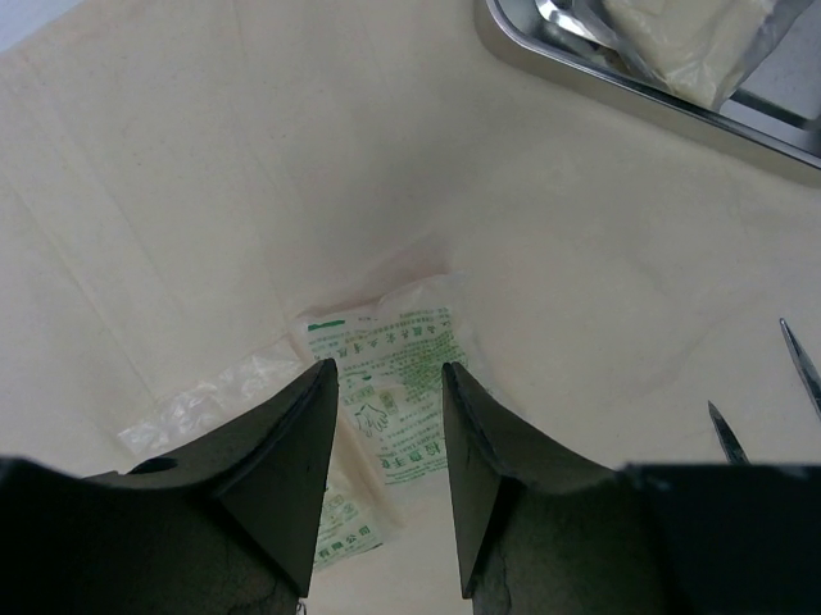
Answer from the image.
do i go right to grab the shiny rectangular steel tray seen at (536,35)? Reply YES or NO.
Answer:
YES
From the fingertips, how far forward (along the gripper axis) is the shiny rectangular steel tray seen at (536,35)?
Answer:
162 millimeters
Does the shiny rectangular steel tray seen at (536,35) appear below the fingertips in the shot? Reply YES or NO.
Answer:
NO
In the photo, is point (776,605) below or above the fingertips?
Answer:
below
